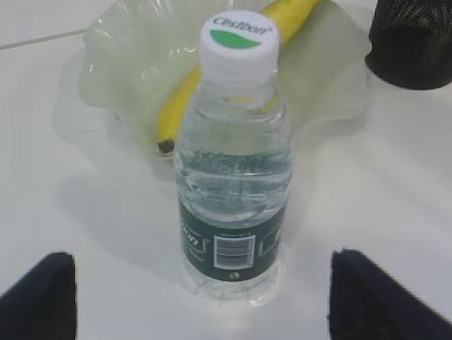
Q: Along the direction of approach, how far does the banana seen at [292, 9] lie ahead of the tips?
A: 339 mm.
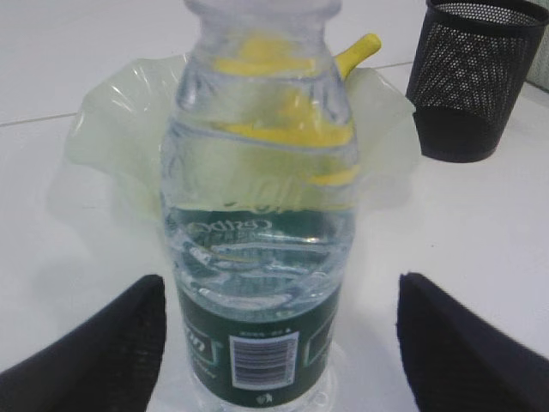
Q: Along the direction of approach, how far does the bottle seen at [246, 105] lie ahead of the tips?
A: 251 mm.
